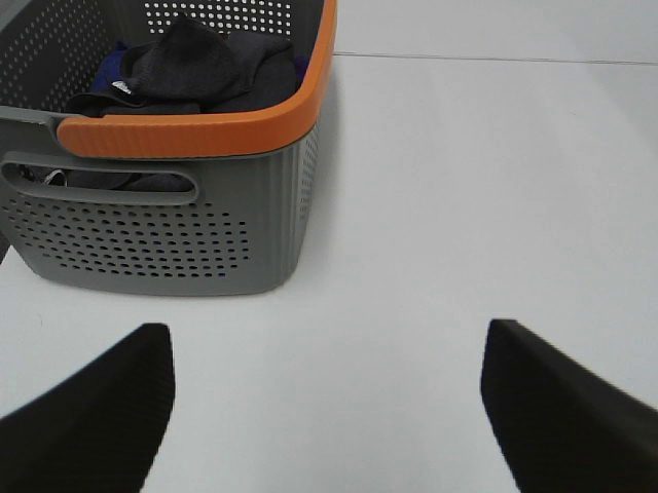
**How distant is pixel [393, 349] from pixel [260, 181]? Give it in millimeters. Digits only.**
179

**What is the depth value of the dark charcoal-grey towel at pixel [206, 68]? Give it in millimeters. Digits only.**
444

**In this picture, how far from the camera is pixel [260, 181]? Give it in millimeters. Digits only.**
323

**How far is pixel [414, 379] from where the picture was taken? Give it in millimeters. Digits only.**
388

**distance camera pixel [587, 367]
Give it in millimeters. Digits only.**
402

**What's the distance from my viewpoint to pixel [465, 453]? Give it in millimeters. Digits only.**
354

**Report the depth value at pixel [393, 349]. Give it in millimeters. Digits only.**
404

**does pixel [331, 113] sit closer to the lens than pixel [178, 379] does
True or false?**
False.

